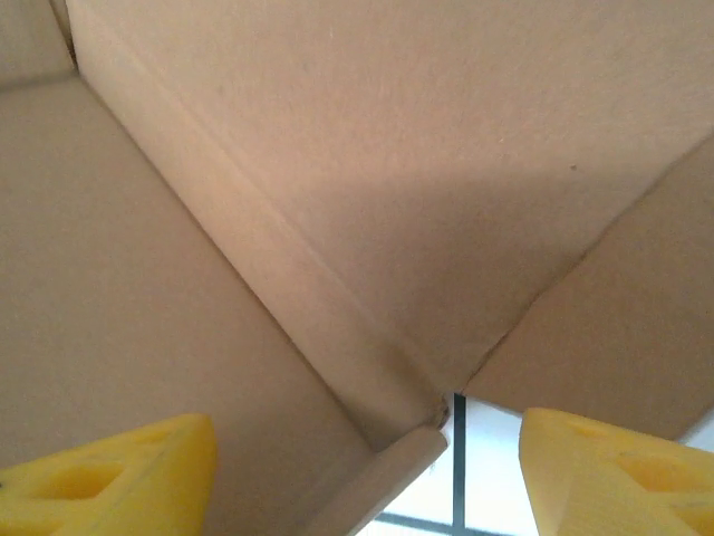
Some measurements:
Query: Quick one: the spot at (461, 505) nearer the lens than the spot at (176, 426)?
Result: no
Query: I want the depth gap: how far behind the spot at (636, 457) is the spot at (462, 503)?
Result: 73 mm
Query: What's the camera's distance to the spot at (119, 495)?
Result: 61 mm
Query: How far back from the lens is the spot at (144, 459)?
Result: 70 mm
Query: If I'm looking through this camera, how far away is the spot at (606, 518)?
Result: 63 mm
